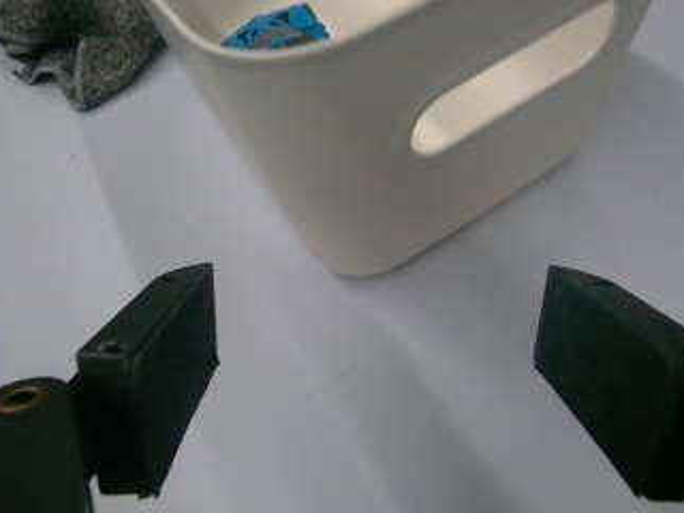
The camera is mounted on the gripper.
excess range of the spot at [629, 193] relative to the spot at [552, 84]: 5.5 centimetres
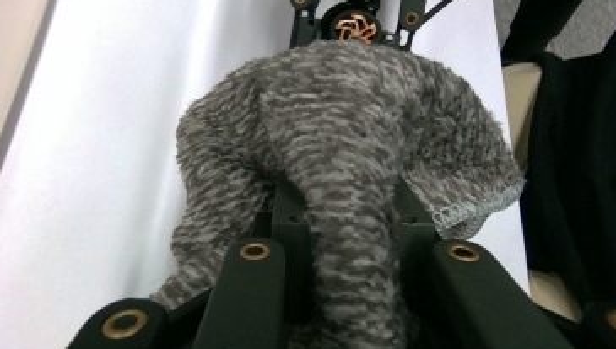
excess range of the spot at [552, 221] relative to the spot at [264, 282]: 21.6 centimetres
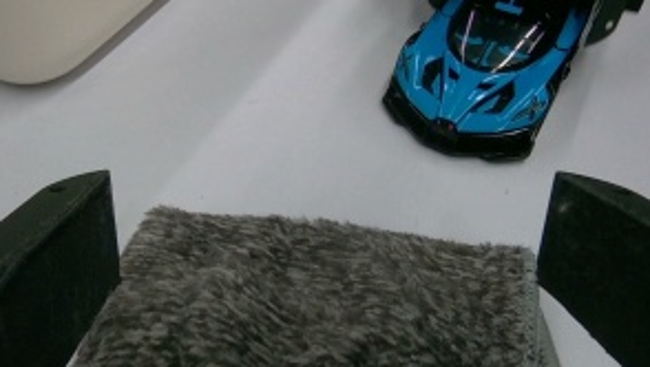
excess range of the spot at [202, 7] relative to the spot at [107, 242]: 19.0 centimetres
